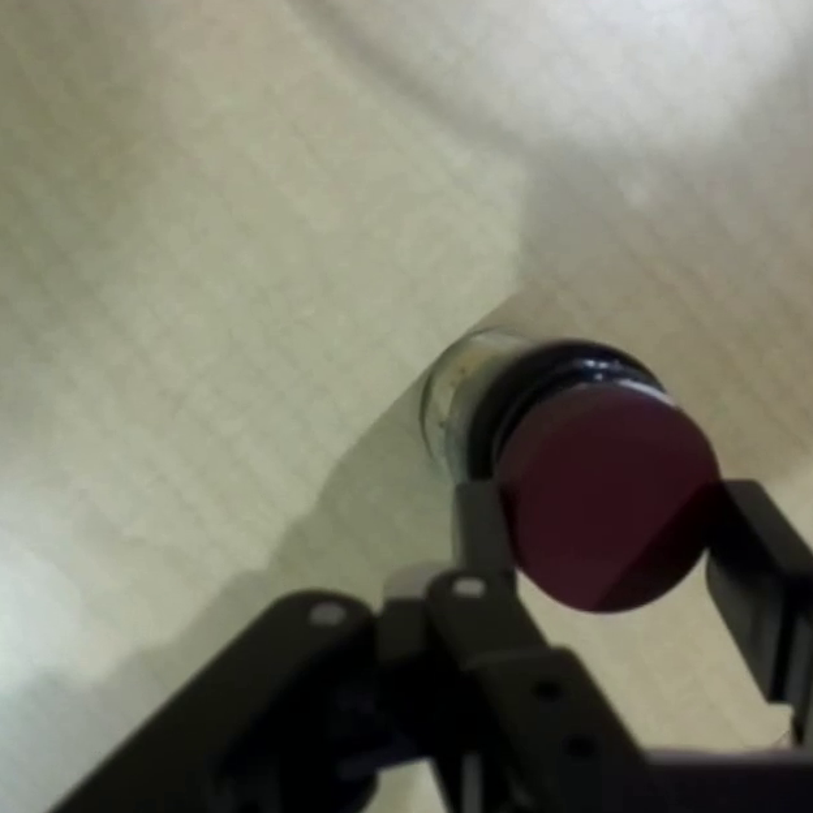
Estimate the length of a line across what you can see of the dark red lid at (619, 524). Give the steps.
Physical span ≈ 4.1 cm
Edges: (587, 386), (639, 605)
Span in the image = √((639 − 587)² + (605 − 386)²) = 225 px
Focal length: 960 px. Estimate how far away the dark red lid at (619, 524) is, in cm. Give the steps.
Depth = focal length × physical span / span in the image = 960 × 4.1 / 225 = 17.5 cm
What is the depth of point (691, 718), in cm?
28.8
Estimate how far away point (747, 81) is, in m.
0.26
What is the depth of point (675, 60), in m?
0.25
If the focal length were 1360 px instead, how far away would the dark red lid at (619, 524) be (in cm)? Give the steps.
Depth = focal length × physical span / span in the image = 1360 × 4.1 / 225 = 24.8 cm
